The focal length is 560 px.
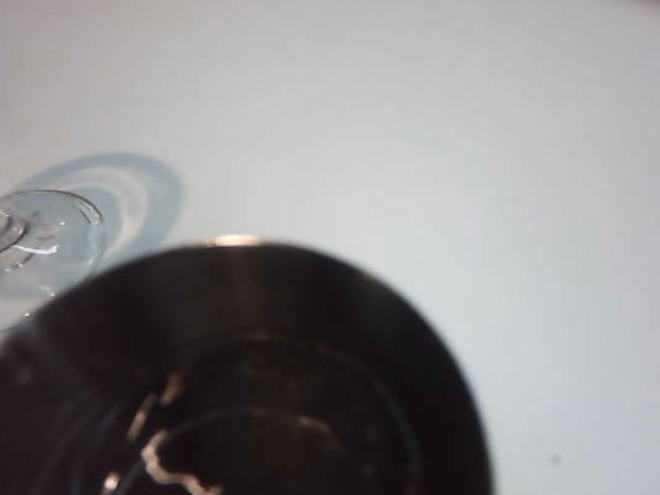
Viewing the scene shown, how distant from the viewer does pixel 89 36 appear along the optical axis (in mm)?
354

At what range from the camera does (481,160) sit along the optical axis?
0.249 m

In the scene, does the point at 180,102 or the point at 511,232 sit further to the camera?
the point at 180,102

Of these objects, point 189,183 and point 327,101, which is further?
point 327,101

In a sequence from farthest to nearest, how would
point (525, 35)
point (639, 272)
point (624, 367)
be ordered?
point (525, 35) → point (639, 272) → point (624, 367)

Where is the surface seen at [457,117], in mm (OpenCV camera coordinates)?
(63, -64, 272)

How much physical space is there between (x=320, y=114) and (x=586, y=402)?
0.180 m

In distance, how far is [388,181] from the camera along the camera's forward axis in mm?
245

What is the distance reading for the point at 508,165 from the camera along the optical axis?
0.806 feet

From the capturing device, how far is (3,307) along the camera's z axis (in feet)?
0.680

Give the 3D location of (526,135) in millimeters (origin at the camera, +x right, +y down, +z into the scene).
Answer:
(92, -52, 258)

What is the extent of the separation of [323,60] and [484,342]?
0.644 feet

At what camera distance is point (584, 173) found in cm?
23.8

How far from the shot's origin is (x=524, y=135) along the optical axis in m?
0.258

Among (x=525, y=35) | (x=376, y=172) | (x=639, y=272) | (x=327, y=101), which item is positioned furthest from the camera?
(x=525, y=35)

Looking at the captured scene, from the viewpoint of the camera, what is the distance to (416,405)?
0.179m

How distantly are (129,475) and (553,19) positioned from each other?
1.061ft

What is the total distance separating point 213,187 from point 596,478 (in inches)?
7.17

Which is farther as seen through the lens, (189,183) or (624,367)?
(189,183)

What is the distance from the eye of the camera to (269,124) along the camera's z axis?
278 millimetres

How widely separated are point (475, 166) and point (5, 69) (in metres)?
0.277

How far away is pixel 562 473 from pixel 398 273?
0.279 feet

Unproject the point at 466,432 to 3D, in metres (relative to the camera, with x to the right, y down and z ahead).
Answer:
(0.041, 0.056, 0.170)
